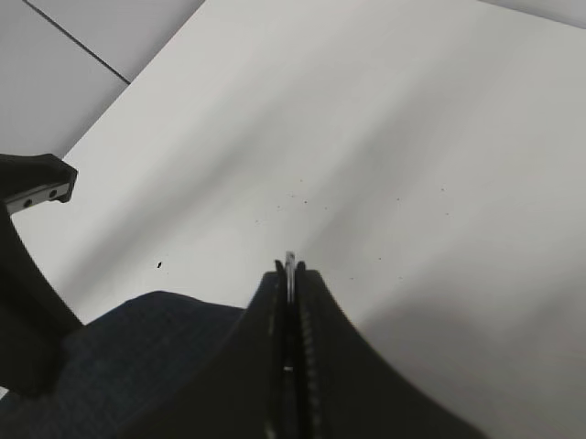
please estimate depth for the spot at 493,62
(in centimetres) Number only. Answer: 33.2
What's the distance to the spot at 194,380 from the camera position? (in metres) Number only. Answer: 0.071
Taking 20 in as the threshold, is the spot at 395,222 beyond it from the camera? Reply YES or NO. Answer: NO
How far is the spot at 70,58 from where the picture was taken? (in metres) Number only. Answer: 0.605
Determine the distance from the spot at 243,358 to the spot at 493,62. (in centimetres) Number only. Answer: 32.5
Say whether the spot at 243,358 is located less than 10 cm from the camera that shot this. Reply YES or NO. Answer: YES
